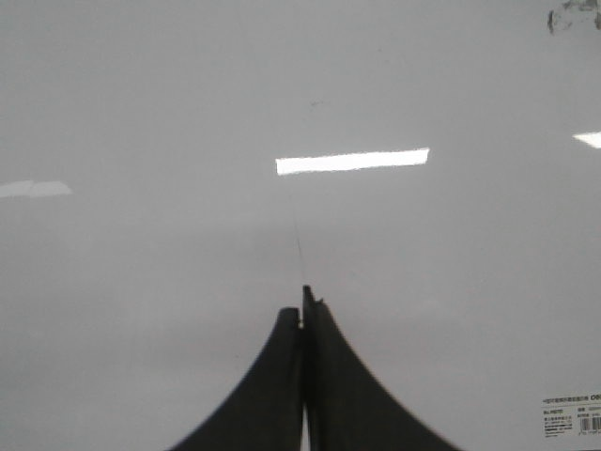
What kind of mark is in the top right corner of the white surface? A dark, patchy smudge
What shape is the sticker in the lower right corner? Rectangular
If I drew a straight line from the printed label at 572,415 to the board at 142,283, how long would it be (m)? 0.303
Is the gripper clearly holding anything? Not that can be clearly seen
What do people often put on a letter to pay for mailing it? A postage stamp
